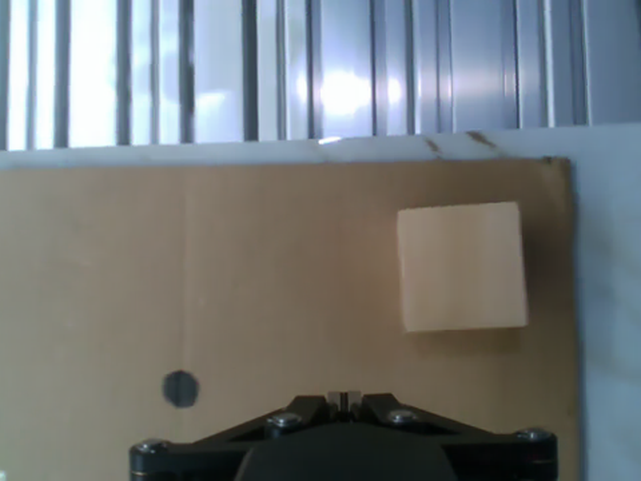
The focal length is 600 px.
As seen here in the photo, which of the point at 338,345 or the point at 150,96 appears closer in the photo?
the point at 338,345

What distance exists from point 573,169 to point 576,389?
0.127 metres

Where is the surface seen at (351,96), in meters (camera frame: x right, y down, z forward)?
(0.019, -0.088, 0.369)

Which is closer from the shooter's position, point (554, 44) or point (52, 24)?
point (554, 44)

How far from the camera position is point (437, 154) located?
0.357 m

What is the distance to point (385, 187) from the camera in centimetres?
35.4

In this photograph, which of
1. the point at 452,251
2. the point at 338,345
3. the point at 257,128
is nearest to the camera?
the point at 452,251

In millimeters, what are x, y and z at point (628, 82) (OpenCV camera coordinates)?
(182, -94, 348)

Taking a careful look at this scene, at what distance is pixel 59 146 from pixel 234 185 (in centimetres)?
11.6

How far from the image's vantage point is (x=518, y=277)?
284 mm

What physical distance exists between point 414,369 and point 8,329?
0.243 meters

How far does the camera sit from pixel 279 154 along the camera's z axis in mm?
369

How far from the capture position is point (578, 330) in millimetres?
341

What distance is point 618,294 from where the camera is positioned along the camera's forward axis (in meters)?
0.340

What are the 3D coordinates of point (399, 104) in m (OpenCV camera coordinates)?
(0.048, -0.083, 0.364)

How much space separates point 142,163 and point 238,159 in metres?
0.059

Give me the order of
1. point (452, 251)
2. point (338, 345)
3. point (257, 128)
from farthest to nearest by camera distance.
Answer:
point (257, 128), point (338, 345), point (452, 251)

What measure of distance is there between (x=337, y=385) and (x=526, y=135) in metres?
0.184

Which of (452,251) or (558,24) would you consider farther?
(558,24)

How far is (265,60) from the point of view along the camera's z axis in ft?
1.237

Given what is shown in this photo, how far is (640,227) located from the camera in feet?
1.117

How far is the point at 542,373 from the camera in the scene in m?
0.338

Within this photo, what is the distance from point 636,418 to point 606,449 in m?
0.024
